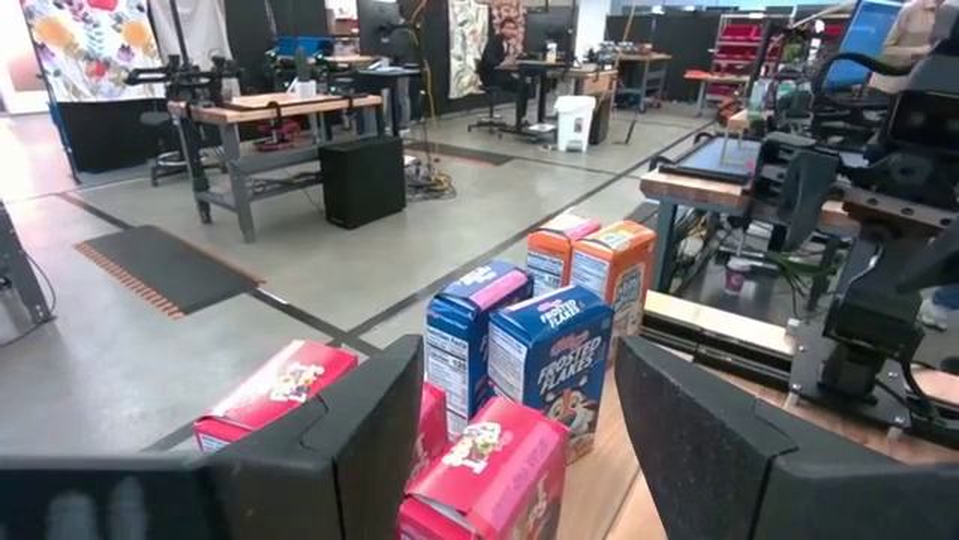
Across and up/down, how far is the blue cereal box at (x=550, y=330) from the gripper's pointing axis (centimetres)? Go 2.9 cm to the right and 7.3 cm down.
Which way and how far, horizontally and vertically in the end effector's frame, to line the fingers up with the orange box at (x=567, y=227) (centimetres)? To line the gripper up with the orange box at (x=567, y=227) in its own frame, it should move 6.4 cm to the right and 5.3 cm down.
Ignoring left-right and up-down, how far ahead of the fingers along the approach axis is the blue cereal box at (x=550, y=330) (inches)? Estimated 6.3 in.
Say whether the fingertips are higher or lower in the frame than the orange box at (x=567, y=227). The fingertips are lower in the frame.
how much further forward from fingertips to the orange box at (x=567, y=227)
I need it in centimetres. It's 32.5 cm.
